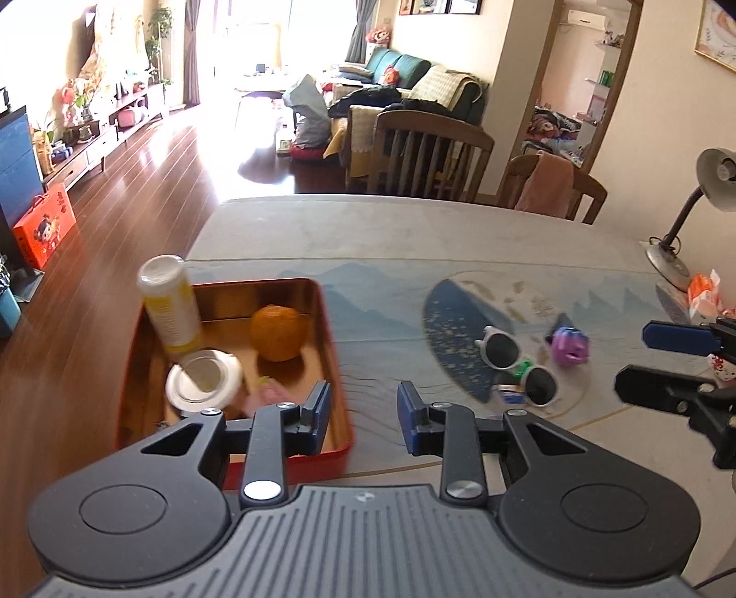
<question>Say the depth of the round white compact located at (x=205, y=377). [mm]</question>
<answer>280mm</answer>
<question>Checking: how far is the purple toy located at (x=571, y=347) from the round white compact located at (x=205, y=377)? [mm]</question>
<answer>401mm</answer>
<question>How much farther from the viewer is the spot at (x=336, y=45) than the purple toy located at (x=571, y=347)? [mm]</question>
<answer>3268mm</answer>
<question>Could you work out the distance between the spot at (x=336, y=45) and the upright yellow-and-white bottle located at (x=170, y=308)? [mm]</question>
<answer>4862mm</answer>
<question>Is the upright yellow-and-white bottle located at (x=170, y=308) further back in the scene than the spot at (x=645, y=299)?</question>
<answer>No</answer>
